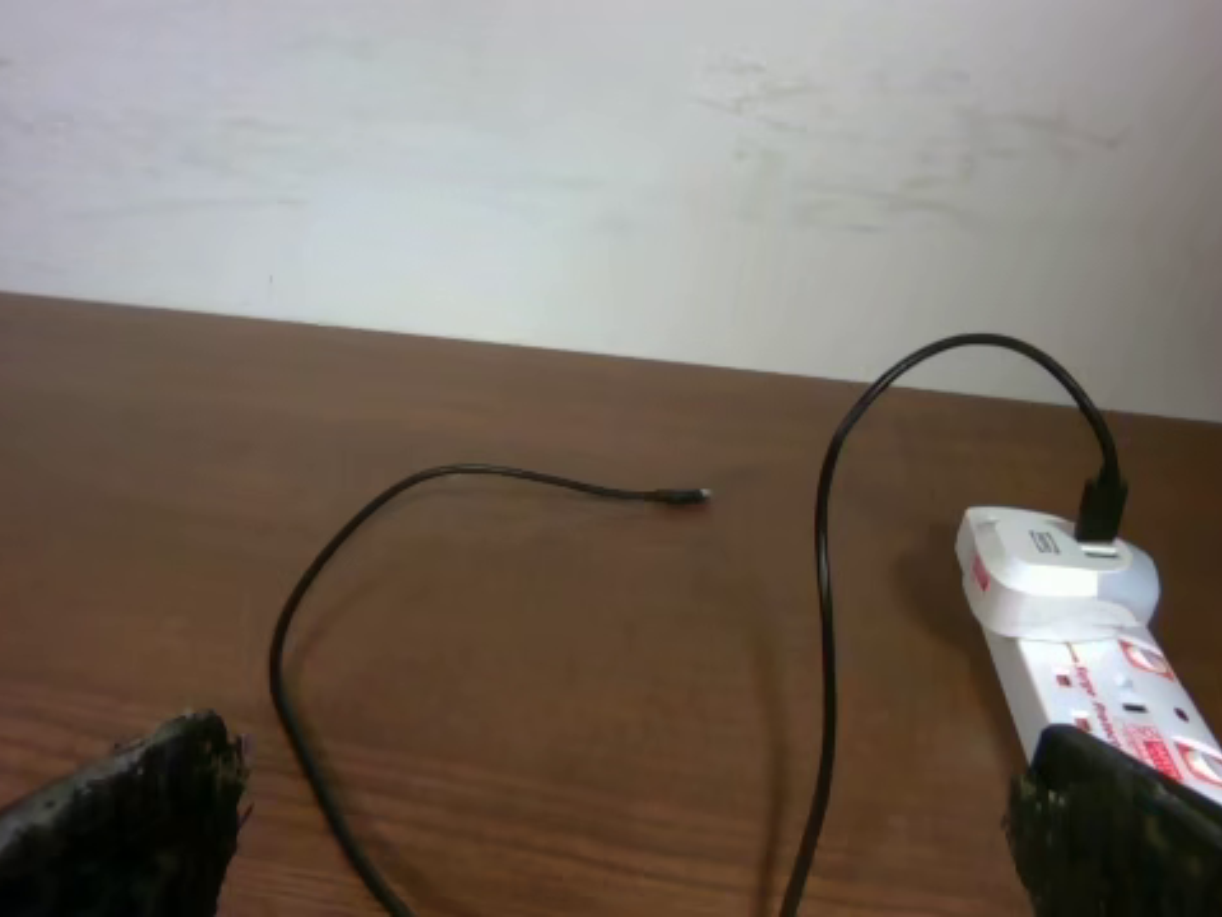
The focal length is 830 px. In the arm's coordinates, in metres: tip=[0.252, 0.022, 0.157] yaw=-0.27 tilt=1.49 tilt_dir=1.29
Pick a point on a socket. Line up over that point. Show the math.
Socket: pixel (1116, 689)
Where the gripper would land: below the picture
Error right in the picture ≈ 0.191 m
Error up in the picture ≈ 0.167 m
Picture right, in the arm's axes = (cos(yaw), sin(yaw)) = (cos(-0.27), sin(-0.27)) = (0.964, -0.267)
Picture up, in the arm's axes = (-sin(yaw), cos(yaw)) = (0.267, 0.964)
Move = error right × picture right + error up × picture up = 0.191 × (0.964, -0.267) + 0.167 × (0.267, 0.964) = (0.229, 0.110) m
Goal = tip + move = (0.252, 0.022) + (0.229, 0.110) = (0.481, 0.132) m
Length of the move = √(0.229² + 0.110²) = 0.254 m
Lined up before the move (within 0.02 m)? 0.254 ≥ 0.02, so no
